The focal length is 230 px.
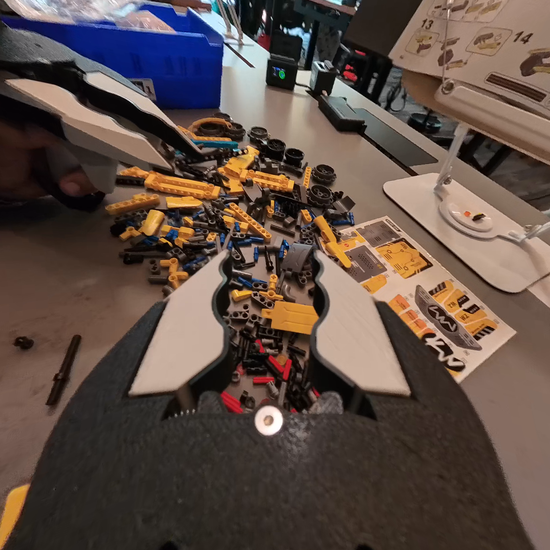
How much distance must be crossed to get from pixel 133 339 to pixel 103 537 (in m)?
0.048

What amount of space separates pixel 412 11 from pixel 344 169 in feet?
0.587

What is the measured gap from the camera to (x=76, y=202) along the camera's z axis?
9.31 inches

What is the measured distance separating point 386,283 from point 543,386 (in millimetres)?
157

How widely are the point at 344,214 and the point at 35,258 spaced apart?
0.332 meters

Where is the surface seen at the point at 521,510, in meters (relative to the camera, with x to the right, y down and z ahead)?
(0.163, 0.156, 0.153)

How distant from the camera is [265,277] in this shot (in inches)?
9.28

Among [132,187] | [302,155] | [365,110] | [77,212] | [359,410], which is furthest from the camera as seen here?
[365,110]

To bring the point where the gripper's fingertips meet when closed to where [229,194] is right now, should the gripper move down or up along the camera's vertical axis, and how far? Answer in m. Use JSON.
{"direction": "up", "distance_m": 0.090}

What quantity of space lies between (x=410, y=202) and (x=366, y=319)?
0.346m

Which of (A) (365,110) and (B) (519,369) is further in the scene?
(A) (365,110)

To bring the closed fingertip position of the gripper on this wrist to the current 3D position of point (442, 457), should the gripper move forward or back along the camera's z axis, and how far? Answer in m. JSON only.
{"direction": "back", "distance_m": 0.103}

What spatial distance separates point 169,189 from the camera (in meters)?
0.285

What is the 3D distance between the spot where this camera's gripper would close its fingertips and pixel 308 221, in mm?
151

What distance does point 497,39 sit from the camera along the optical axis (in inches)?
8.11

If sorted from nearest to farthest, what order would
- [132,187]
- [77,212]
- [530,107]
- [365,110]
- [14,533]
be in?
[14,533] → [530,107] → [77,212] → [132,187] → [365,110]

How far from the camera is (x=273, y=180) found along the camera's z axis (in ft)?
1.043

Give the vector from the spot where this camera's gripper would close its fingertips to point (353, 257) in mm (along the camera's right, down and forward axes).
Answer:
(92, -6, 118)

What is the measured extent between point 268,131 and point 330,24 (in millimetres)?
2541

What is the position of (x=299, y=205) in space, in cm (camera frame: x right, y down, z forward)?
(3.2, -9.1, 30.3)

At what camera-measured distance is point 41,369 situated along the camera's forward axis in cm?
16.1

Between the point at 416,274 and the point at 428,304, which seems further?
the point at 416,274

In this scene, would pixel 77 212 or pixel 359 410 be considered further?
pixel 77 212

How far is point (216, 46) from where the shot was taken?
0.376 m

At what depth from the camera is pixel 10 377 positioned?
0.156m

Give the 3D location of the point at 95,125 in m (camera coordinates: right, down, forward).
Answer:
(-0.114, -0.095, 0.146)

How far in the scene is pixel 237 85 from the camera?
21.87 inches
